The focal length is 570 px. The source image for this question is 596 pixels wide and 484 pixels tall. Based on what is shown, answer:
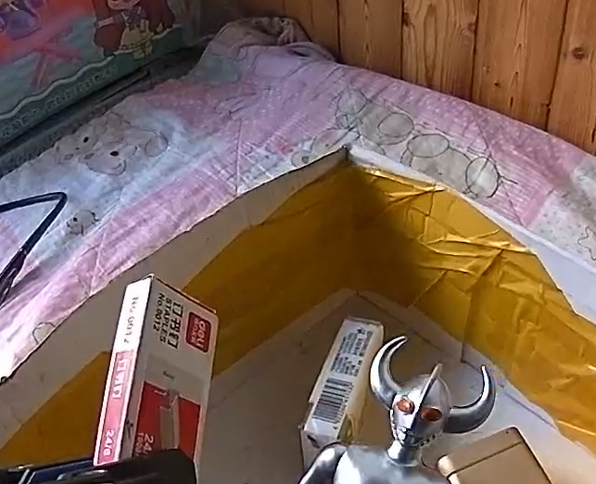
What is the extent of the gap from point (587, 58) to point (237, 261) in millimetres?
378

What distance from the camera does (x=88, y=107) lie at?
0.686m

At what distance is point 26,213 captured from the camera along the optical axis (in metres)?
0.521

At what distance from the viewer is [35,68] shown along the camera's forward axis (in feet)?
2.124

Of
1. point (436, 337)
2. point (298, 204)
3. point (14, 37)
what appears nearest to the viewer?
point (298, 204)

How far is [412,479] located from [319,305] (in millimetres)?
265

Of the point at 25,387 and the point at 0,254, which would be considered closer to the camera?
the point at 25,387

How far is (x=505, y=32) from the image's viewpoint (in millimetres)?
508

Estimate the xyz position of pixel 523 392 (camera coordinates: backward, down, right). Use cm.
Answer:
(-30.2, 8.4, 13.0)

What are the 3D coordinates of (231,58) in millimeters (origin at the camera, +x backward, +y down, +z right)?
(-682, -229, -84)

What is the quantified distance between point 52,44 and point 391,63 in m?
0.415

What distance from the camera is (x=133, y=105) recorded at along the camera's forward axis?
0.647 meters

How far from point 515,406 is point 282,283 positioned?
0.514 ft

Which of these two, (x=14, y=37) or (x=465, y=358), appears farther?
(x=14, y=37)

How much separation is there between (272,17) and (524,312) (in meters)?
0.579

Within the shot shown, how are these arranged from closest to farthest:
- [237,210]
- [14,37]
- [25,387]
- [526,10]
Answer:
[25,387] → [237,210] → [526,10] → [14,37]

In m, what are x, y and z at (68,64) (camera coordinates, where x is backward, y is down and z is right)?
(-0.677, -0.241, -0.296)

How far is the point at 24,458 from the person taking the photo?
0.241 m

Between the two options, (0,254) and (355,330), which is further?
(0,254)

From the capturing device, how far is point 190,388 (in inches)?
7.80

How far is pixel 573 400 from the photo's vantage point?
271 millimetres

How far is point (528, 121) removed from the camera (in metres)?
0.543

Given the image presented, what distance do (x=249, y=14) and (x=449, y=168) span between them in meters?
0.410
